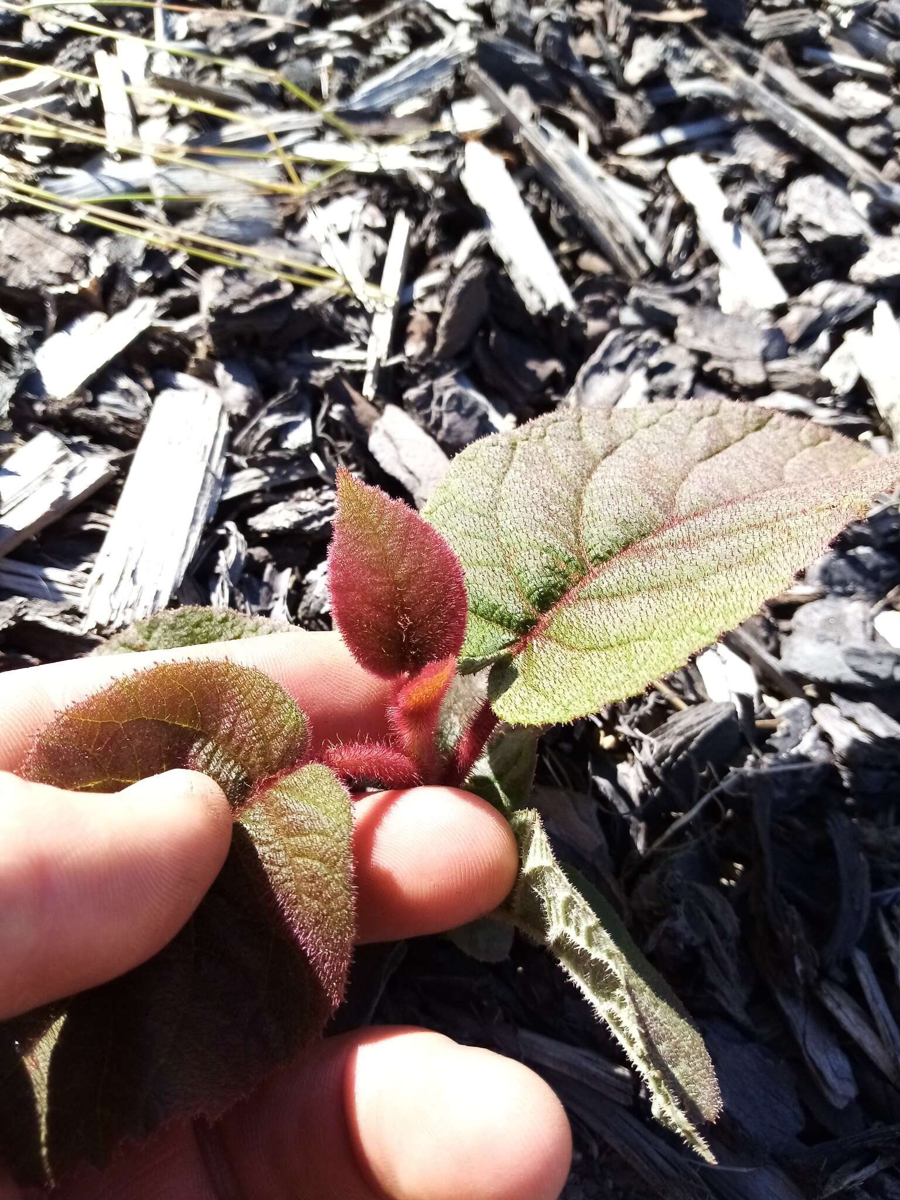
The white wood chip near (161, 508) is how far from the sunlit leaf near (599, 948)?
Roughly 9.9 centimetres.
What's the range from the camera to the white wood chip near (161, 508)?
Roughly 20.2 centimetres.
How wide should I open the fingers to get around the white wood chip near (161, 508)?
Roughly 1.4 centimetres.
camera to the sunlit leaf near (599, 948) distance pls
Roughly 14.5 centimetres.
